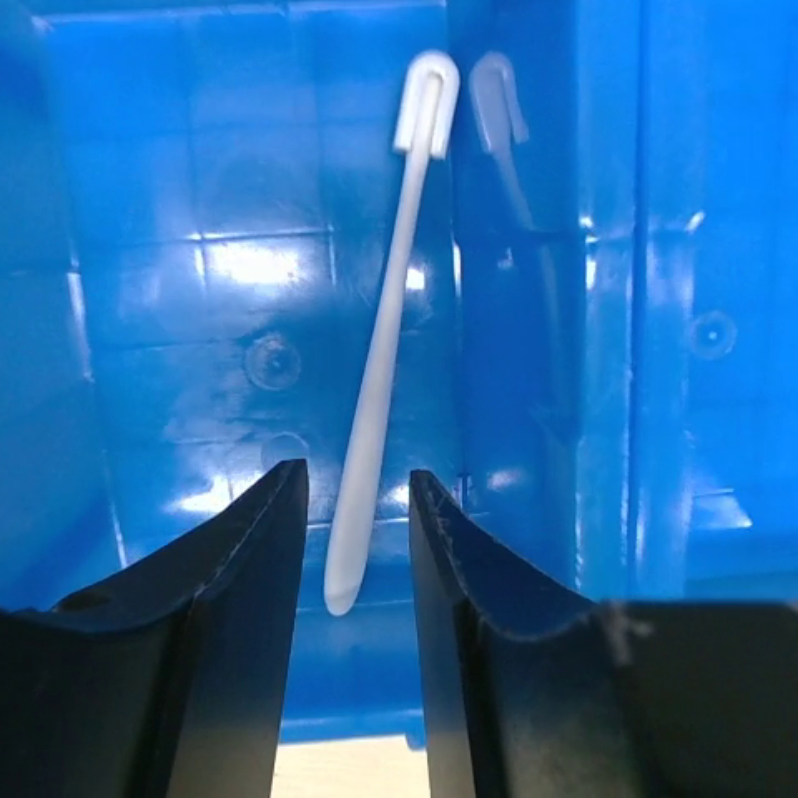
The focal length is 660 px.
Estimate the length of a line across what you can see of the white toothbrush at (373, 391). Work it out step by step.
Physical size ≈ 18.7 cm
Edges: (331, 612), (438, 52)
Apparent size = √((438 − 331)² + (612 − 52)²) = 570 px
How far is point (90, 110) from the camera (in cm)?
20.4
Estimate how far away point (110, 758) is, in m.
0.05
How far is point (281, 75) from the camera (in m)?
0.20
